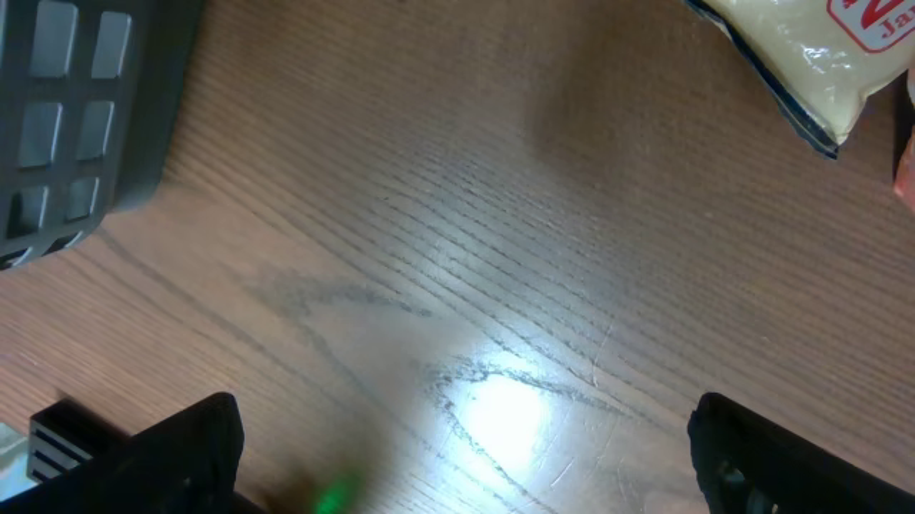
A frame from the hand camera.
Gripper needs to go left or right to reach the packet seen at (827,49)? Easy: right.
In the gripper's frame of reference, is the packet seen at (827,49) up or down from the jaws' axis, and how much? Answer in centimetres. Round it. Move the gripper 7 cm up.
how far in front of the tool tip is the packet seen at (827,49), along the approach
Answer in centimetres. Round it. 7 cm in the pointing direction.
